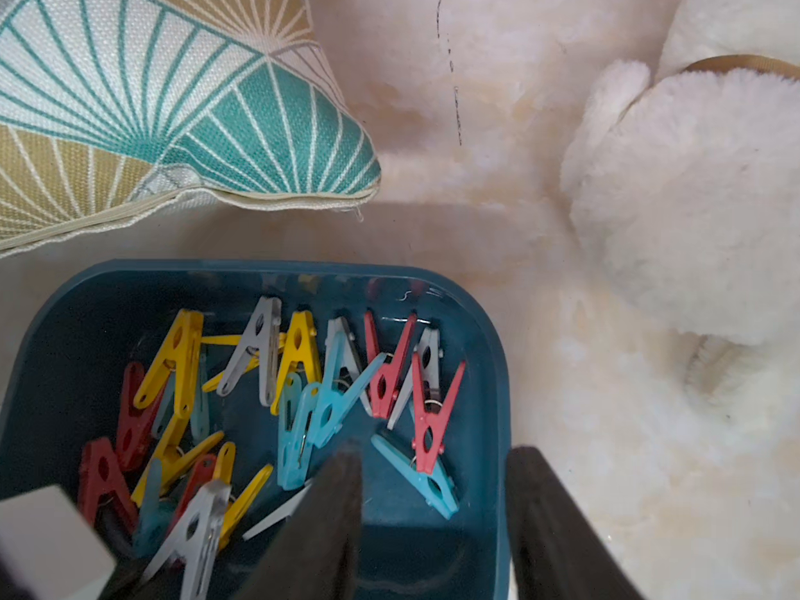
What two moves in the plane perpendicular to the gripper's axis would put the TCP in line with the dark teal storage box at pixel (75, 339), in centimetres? Left: 19.8 centimetres, then down: 6.6 centimetres.
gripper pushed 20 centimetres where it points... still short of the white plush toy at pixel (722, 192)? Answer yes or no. No.
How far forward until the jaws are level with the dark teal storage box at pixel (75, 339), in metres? 0.127 metres.
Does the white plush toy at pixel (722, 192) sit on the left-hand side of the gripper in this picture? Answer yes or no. No.
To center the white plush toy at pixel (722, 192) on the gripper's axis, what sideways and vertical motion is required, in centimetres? Right: 11.2 centimetres, then up: 2.8 centimetres.
